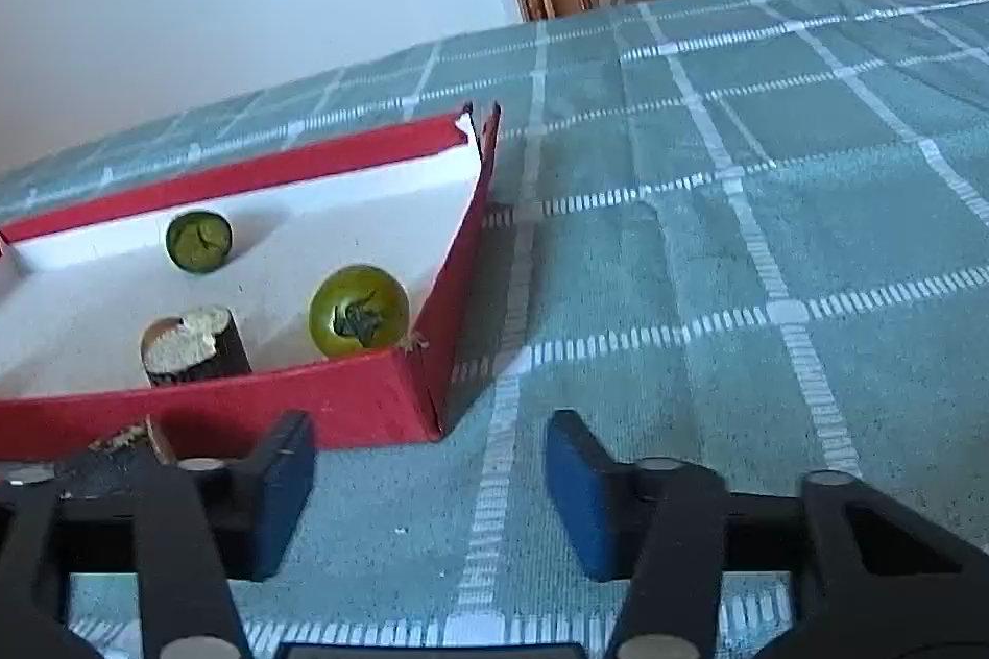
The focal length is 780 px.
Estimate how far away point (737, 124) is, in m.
0.35
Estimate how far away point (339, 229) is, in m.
0.36
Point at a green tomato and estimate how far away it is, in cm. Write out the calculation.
Pixel: (358, 311)
Edges: (308, 319), (407, 298)
Apparent span = sqrt((407 - 308)^2 + (319 - 298)^2) = 101 px
Physical span ≈ 3.2 cm
Depth = focal length * physical span / apparent span = 780 * 3.2 / 101 = 24.7 cm
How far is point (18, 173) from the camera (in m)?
0.77
